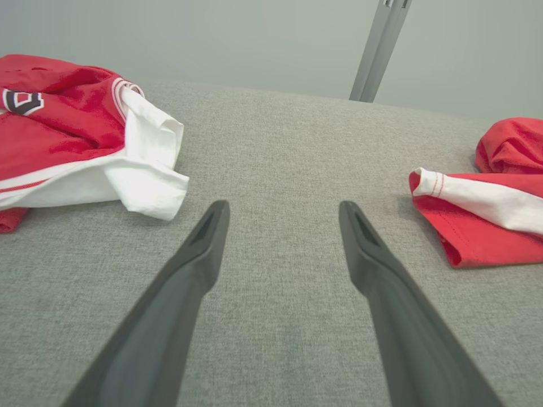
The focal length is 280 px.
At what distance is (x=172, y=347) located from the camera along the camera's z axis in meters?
0.07

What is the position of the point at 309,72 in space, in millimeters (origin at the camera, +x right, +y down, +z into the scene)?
(94, -318, 653)

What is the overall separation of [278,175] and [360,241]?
0.519ft

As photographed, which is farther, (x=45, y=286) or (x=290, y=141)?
(x=290, y=141)

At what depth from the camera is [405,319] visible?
0.208ft

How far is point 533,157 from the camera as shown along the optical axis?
251 millimetres

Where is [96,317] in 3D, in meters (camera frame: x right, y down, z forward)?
(-0.091, 0.060, 0.145)

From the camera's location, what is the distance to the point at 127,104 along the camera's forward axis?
0.664ft

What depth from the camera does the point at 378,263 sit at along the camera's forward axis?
0.249 ft

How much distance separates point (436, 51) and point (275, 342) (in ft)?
2.55

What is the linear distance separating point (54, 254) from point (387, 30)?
73.0 centimetres

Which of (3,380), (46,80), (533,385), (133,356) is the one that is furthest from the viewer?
(46,80)

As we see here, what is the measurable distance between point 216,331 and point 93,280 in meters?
0.08

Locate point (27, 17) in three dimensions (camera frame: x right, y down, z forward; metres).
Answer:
(-0.495, -0.377, 0.523)

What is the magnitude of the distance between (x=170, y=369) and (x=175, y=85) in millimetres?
369

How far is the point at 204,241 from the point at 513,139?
308mm

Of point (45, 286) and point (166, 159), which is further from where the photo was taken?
point (166, 159)

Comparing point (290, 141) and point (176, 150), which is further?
point (290, 141)

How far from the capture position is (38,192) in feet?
0.53

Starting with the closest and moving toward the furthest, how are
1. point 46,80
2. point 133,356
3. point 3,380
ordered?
point 133,356 → point 3,380 → point 46,80

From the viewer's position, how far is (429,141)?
0.32m

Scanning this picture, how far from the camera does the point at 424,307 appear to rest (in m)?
0.06

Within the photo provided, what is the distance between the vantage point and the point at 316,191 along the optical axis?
0.23m
